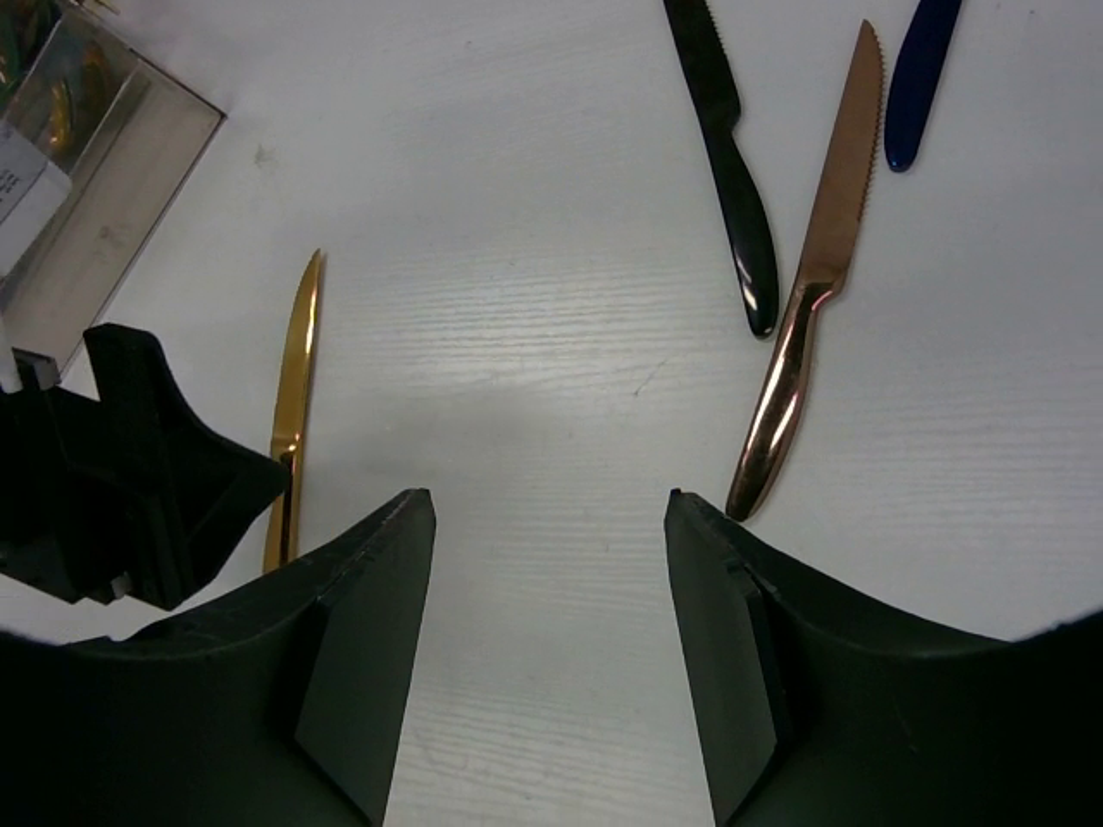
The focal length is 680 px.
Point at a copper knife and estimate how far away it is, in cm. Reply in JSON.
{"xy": [848, 167], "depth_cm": 27.5}
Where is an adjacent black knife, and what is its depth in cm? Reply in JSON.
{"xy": [707, 69], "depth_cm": 30.2}
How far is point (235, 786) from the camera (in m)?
0.064
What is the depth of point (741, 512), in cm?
27.3
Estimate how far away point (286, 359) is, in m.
0.368
